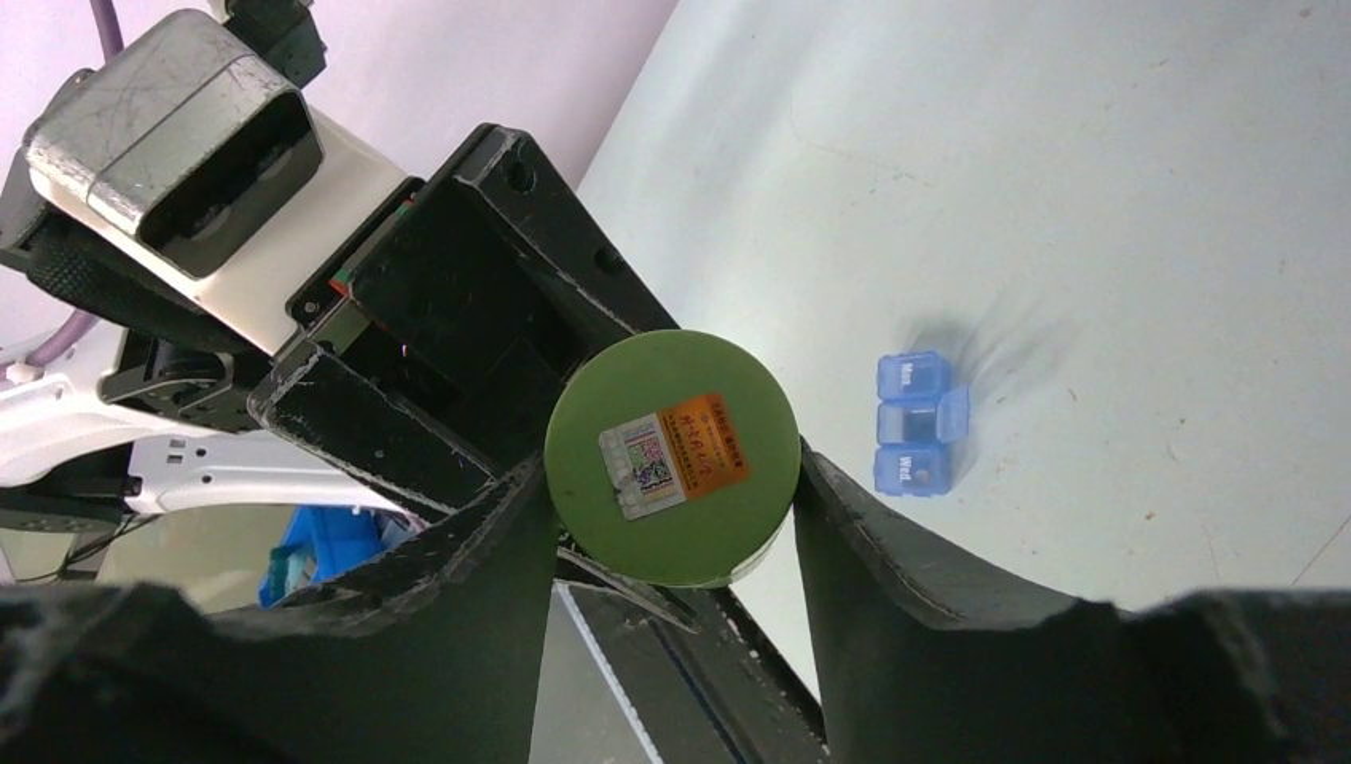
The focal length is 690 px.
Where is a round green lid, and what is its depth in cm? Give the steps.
Pixel: (673, 446)
Opposite edges: (637, 578), (706, 335)
Apparent size = √((706 − 637)² + (578 − 335)²) = 253 px
Physical size ≈ 4.8 cm
Depth = focal length × physical size / apparent size = 690 × 4.8 / 253 = 13.1 cm
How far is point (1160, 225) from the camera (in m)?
0.356
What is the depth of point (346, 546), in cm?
86.3
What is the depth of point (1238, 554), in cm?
30.7
